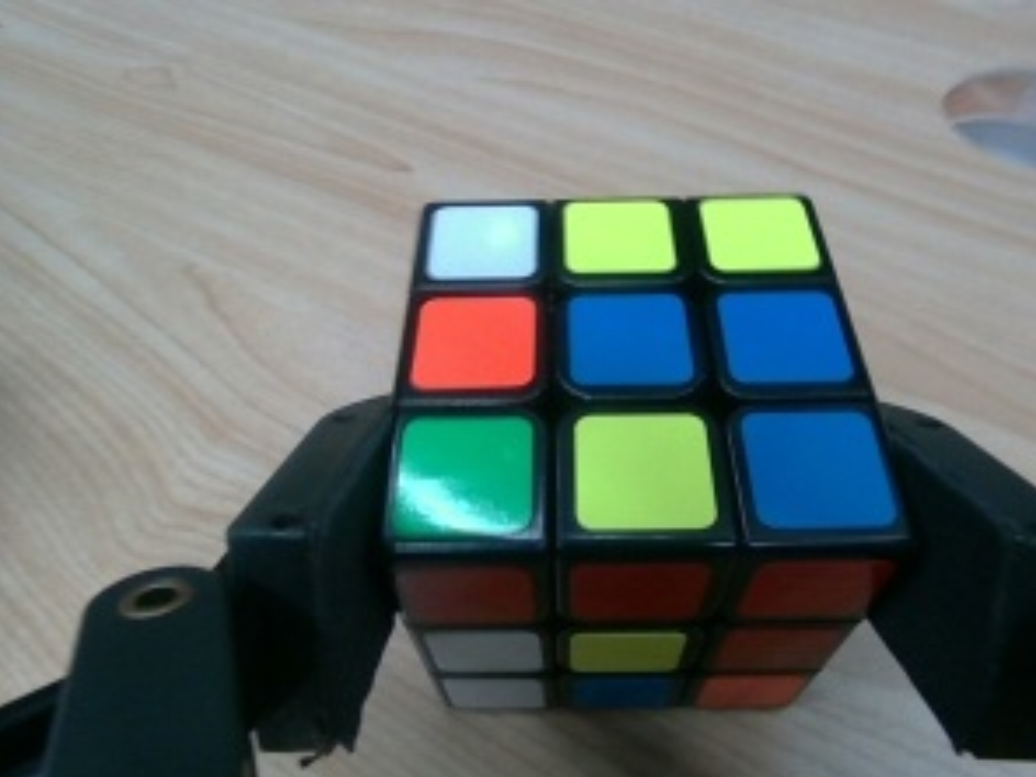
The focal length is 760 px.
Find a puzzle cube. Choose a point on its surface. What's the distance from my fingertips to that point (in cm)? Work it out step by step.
Where the fingertips would meet: at (608, 463), depth ~ 11.2 cm
Puzzle cube: at (645, 516), depth ~ 7.1 cm
Forward = object depth - fingertip depth = 7.1 - 11.2 = -4.1 cm
Right of the fingertips ~ 0.0 cm
Down from the fingertips ~ 0.2 cm
Total distance = sqrt(forward**2 + right**2 + down**2) = sqrt((-4.1)**2 + 0.0**2 + 0.2**2) = 4.1 cm
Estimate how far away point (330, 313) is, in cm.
17.5
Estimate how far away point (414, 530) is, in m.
0.070
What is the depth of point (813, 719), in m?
0.119
